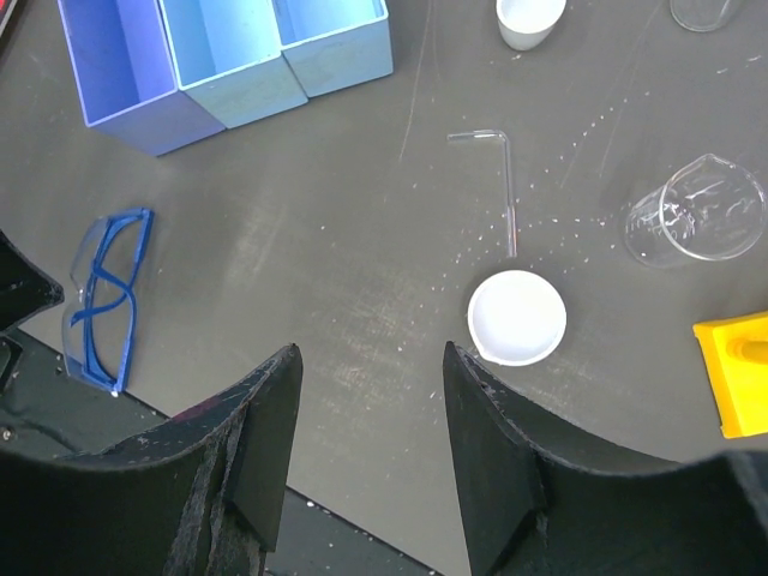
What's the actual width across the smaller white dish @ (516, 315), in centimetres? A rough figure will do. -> The smaller white dish @ (516, 315): about 7 cm.
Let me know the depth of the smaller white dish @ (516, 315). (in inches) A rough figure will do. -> I'd estimate 13 in.
